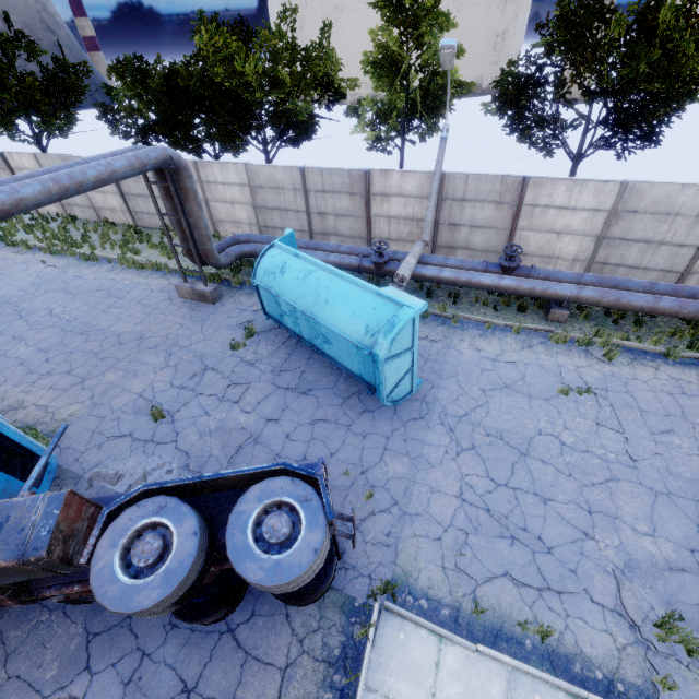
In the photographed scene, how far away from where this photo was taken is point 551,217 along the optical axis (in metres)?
12.6

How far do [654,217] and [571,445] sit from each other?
8.86m

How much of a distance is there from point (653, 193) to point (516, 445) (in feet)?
31.9

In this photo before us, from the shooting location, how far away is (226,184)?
16688mm

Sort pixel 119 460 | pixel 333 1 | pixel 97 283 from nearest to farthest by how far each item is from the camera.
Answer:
1. pixel 119 460
2. pixel 97 283
3. pixel 333 1

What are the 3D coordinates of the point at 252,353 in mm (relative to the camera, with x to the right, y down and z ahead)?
(-3120, 123, 11281)

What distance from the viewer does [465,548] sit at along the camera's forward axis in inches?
257

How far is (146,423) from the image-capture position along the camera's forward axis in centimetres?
924

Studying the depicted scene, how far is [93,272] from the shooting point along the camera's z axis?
642 inches

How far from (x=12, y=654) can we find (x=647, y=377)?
49.0ft

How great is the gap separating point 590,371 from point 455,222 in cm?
742

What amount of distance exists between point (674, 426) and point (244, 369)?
11.4 metres

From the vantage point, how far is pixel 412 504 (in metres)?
7.29

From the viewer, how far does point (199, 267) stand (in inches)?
512

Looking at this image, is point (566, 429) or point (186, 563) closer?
point (186, 563)

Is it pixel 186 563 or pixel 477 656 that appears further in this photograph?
pixel 477 656

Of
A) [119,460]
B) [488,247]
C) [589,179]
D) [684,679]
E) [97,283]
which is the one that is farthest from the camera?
[97,283]

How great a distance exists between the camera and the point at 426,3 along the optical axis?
49.1 ft

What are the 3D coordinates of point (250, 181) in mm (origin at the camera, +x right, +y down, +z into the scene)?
(-4525, -7675, 16000)

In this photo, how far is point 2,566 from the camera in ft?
13.1

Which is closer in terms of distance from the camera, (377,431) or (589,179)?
(377,431)

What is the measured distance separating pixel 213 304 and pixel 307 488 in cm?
1077

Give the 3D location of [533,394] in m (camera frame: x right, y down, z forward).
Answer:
(4.96, 1.22, 9.42)
